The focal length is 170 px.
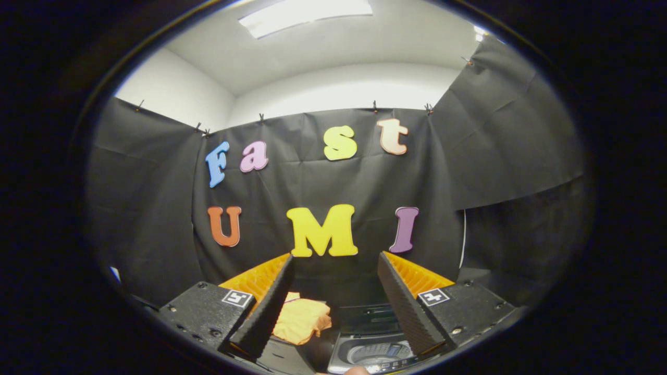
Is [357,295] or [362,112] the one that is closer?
[357,295]

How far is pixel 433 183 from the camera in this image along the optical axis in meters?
0.842

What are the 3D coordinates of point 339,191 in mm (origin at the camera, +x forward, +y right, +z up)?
(897, 6, -11)

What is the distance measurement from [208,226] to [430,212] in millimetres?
1470

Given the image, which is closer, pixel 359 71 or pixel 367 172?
pixel 367 172

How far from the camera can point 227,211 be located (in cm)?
93.8

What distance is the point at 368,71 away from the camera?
4.293 feet

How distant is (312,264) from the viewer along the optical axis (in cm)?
81.6

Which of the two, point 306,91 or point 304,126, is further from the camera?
point 306,91

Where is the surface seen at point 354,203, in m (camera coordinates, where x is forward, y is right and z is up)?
(0.874, 0.085, -0.082)

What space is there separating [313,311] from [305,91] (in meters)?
1.865

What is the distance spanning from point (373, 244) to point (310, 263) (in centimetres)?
36.0

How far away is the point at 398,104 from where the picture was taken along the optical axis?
1159 millimetres

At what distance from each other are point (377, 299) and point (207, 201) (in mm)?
1375

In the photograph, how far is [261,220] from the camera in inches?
35.53

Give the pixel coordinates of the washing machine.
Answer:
(372, 351)

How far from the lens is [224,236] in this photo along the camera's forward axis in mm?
904

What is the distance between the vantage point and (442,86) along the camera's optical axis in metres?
1.163
